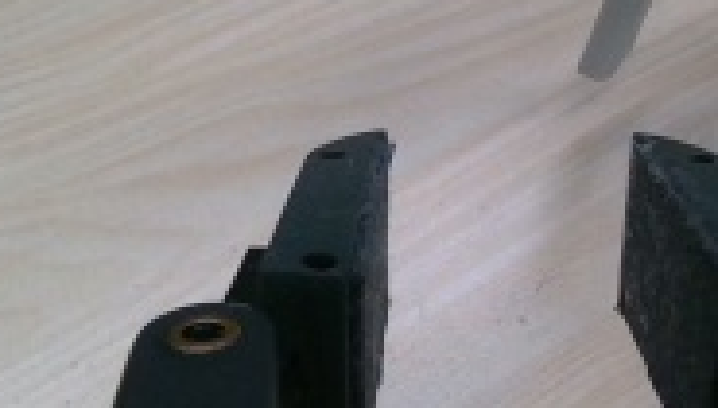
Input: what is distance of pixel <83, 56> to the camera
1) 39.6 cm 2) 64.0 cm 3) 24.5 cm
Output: 3) 24.5 cm
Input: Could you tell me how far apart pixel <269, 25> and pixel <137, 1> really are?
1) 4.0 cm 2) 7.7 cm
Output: 1) 4.0 cm
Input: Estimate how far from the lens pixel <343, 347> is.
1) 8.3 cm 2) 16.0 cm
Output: 1) 8.3 cm
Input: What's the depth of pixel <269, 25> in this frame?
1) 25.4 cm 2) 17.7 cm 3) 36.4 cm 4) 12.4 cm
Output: 1) 25.4 cm
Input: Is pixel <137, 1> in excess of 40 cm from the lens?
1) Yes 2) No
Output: 2) No
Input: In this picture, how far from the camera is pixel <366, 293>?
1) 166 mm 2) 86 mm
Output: 2) 86 mm
